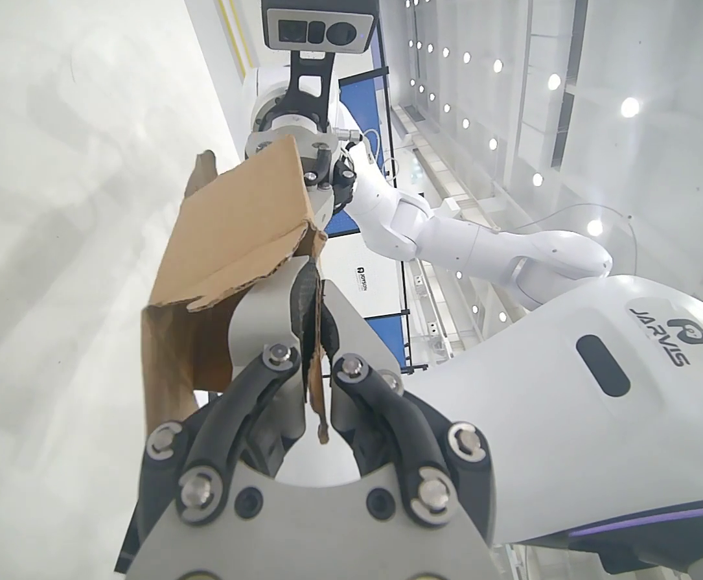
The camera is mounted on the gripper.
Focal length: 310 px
Need depth of the spot at x=449, y=26 from the camera. Report lengths in centimeters.
Answer: 586.5 centimetres
How far back from the lens is the spot at x=29, y=119, in centimeters?
Answer: 19.1 centimetres
Looking at this photo, what's the depth of the spot at x=348, y=172, in centimeters?
Answer: 21.8 centimetres
depth of the spot at x=511, y=171
Report lengths in centimeters.
Answer: 554.5 centimetres
Can you measure the spot at x=511, y=171 to the spot at x=348, y=172, in centimeters?
Answer: 632.0 centimetres
Along the viewing direction, how far away is the spot at x=27, y=458, in centimeters?
Answer: 16.6 centimetres
